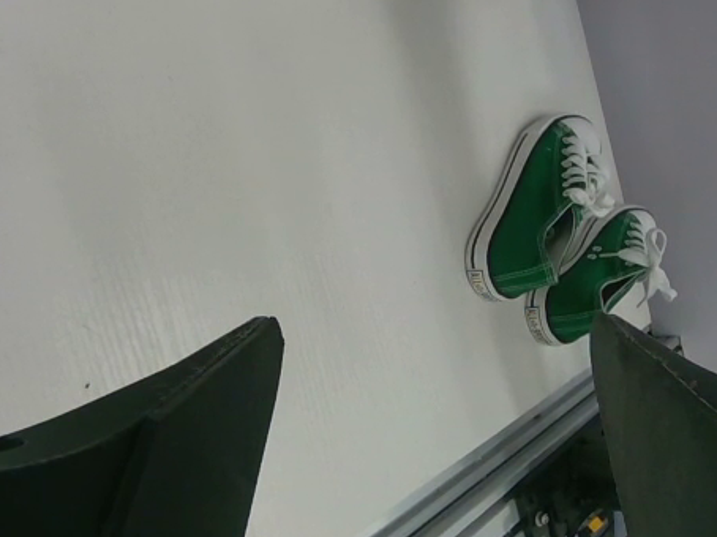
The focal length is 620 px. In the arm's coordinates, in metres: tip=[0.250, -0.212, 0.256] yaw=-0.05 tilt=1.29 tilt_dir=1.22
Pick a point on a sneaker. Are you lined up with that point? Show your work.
Sneaker: at (553, 184)
Going straight down, the gripper lands at: (93, 383)
Gap right in the image ≈ 0.344 m
Gap up in the image ≈ 0.196 m
Image right, in the arm's axes = (cos(yaw), sin(yaw)) = (cos(-0.05), sin(-0.05)) = (0.999, -0.050)
Image up, in the arm's axes = (-sin(yaw), cos(yaw)) = (0.050, 0.999)
Move = gap right * image right + gap up * image up = 0.344 * (0.999, -0.050) + 0.196 * (0.050, 0.999) = (0.353, 0.179) m
Goal = tip + move = (0.250, -0.212) + (0.353, 0.179) = (0.603, -0.033) m
Distance to move = sqrt(0.353^2 + 0.179^2) = 0.396 m
Lined up (within 0.02 m)? 0.396 >= 0.02, so no
